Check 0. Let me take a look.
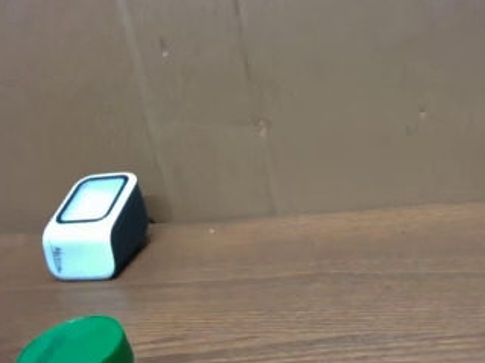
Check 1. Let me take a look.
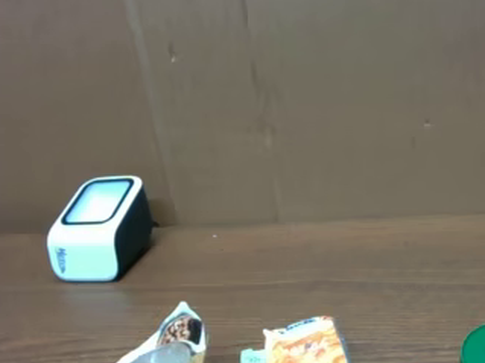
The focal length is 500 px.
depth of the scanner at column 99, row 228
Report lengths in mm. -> 559 mm
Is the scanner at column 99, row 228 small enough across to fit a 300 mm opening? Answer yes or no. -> Yes
